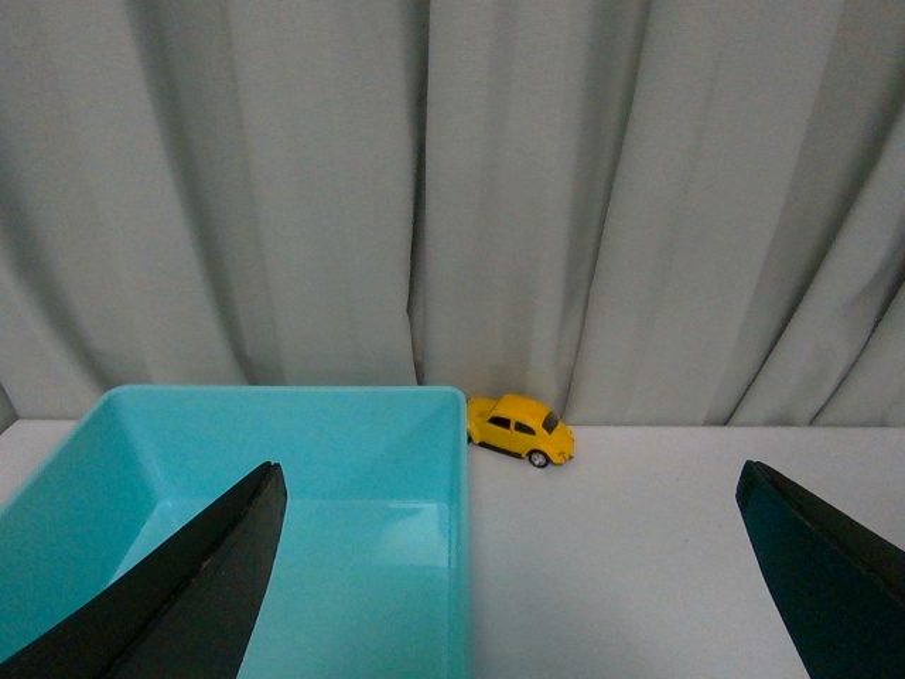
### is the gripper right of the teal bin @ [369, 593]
Yes

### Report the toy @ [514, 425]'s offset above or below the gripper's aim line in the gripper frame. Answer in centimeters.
Down: 21.3cm

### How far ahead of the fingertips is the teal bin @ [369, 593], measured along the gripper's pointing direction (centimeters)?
15.9cm

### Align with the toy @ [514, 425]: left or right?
Right

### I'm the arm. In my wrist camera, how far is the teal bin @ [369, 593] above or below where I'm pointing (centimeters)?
Down: 25.2cm

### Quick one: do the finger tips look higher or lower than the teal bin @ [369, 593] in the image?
Higher

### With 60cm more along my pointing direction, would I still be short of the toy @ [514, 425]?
No

